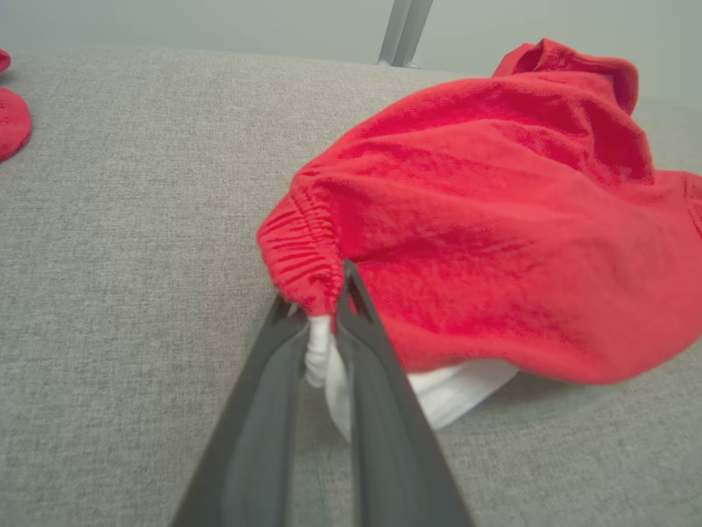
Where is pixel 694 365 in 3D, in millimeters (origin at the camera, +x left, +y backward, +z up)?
(-172, -191, -51)

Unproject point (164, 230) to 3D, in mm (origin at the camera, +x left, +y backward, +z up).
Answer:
(87, -158, 15)

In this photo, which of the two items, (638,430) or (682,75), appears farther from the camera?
(682,75)

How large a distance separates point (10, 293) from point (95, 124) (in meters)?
0.115

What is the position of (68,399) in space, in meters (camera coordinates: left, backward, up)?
(0.098, -0.112, -0.047)

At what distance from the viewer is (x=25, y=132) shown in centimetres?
16.9

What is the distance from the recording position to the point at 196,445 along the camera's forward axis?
4.58 inches

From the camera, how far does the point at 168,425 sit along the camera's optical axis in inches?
4.60

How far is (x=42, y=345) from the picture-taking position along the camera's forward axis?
118 millimetres

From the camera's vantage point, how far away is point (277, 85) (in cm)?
26.1

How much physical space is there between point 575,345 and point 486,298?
41 millimetres

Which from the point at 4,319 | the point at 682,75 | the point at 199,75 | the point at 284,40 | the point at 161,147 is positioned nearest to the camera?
the point at 4,319

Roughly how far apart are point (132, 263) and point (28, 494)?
8.7 cm

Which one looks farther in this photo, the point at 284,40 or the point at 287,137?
the point at 284,40

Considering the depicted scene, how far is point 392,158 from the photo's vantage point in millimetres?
139

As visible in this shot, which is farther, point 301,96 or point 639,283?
point 301,96

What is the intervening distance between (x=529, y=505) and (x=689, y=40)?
102.7 cm

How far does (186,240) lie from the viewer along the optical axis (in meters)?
0.157

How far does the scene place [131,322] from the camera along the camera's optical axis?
0.431ft

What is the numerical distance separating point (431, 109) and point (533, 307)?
92 mm

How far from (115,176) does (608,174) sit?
10.17 inches

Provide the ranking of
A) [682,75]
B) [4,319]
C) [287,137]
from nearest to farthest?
[4,319] → [287,137] → [682,75]

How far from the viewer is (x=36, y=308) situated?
124mm
